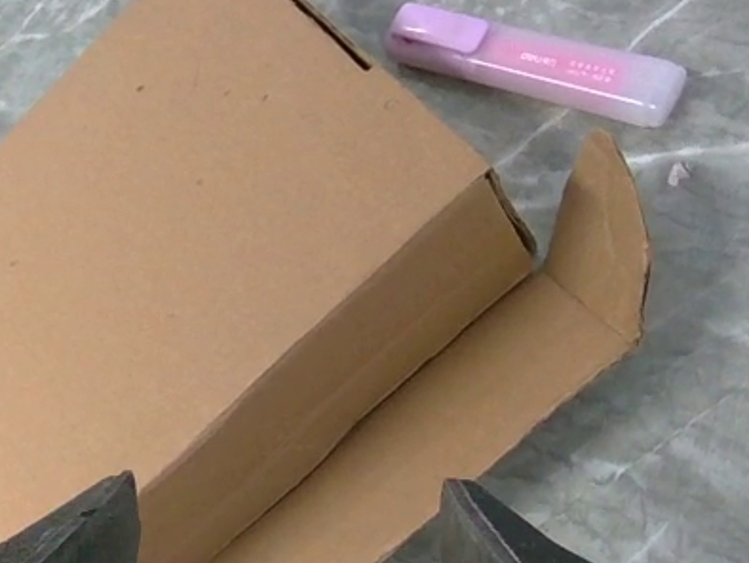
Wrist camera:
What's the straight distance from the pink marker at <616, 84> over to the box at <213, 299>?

0.156 metres

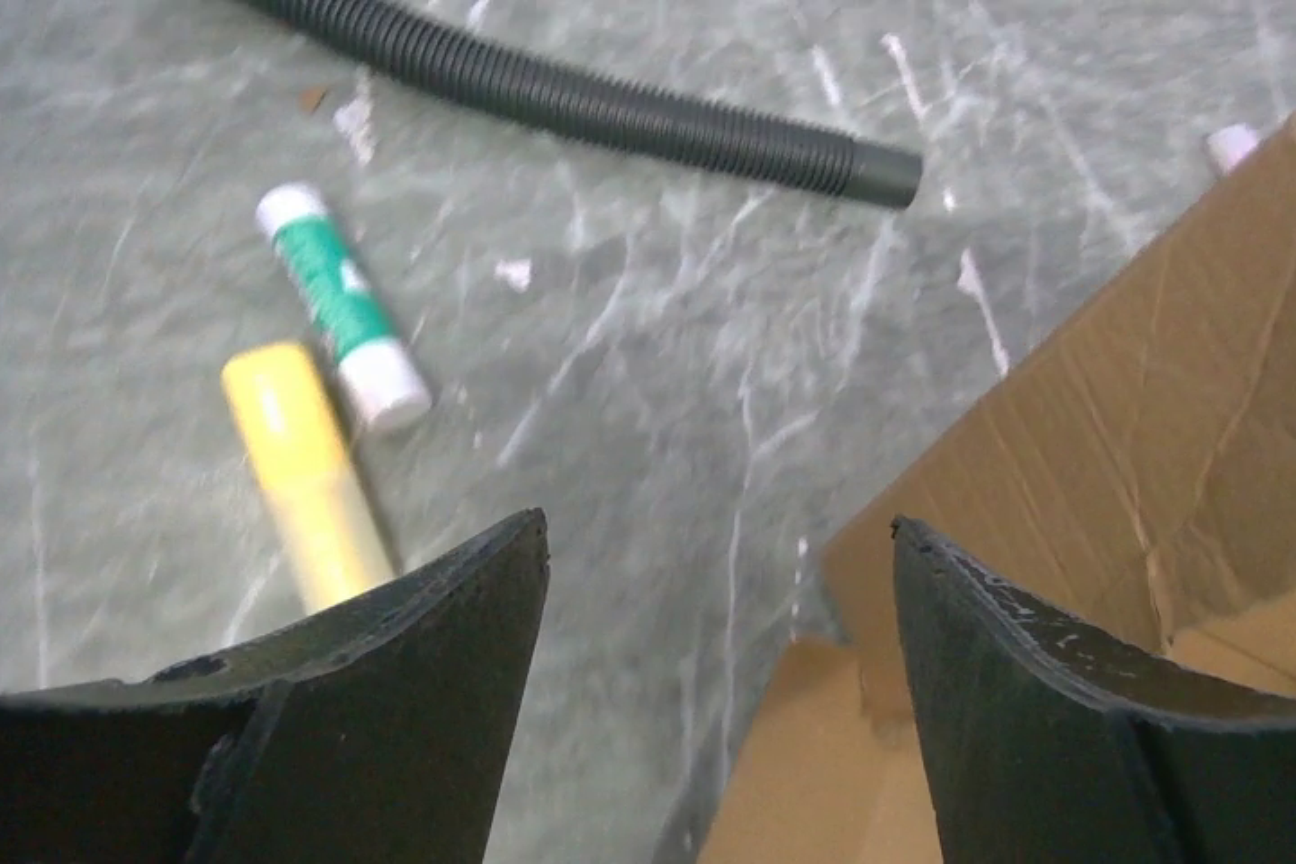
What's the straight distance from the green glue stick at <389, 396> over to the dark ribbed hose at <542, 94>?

0.124 metres

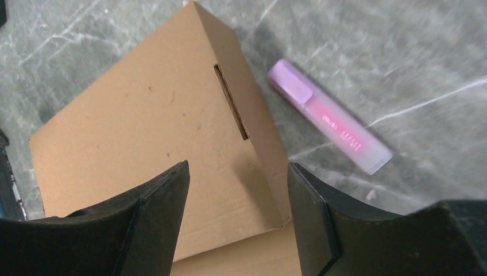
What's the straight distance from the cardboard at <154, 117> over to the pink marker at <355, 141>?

0.160 metres

